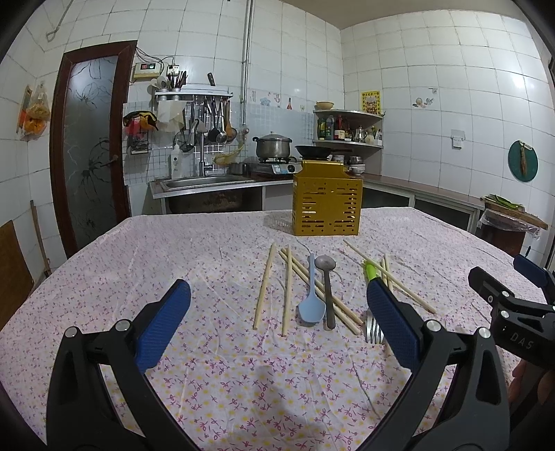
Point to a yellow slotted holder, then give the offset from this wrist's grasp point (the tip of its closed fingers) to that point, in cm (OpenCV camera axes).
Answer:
[327,205], offset (10.8, -6.9, 32.1)

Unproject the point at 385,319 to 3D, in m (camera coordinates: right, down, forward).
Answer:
(0.050, 0.046, 0.083)

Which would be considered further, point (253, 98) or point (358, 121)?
point (358, 121)

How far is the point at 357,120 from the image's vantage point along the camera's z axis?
1957 mm

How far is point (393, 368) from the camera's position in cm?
14.4

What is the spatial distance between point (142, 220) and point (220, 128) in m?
1.082

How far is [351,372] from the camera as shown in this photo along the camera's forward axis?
149mm

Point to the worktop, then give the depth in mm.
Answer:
(139,264), 311 mm

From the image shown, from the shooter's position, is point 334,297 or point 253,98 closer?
point 334,297

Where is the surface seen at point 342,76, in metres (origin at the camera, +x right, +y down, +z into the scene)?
(0.789, -1.746, 2.075)

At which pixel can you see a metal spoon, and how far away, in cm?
(328,288), 27.2 cm

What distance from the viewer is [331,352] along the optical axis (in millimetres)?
174

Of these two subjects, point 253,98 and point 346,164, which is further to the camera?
point 346,164

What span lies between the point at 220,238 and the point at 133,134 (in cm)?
123.2

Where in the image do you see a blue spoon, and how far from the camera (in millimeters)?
[311, 302], 248 millimeters

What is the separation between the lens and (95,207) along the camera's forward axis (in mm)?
1110

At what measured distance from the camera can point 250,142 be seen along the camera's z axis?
166.5 centimetres

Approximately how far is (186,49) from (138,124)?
69.9 cm

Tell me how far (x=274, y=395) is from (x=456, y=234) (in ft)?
1.995

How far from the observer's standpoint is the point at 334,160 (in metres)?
2.086

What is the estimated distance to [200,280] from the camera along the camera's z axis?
0.291m
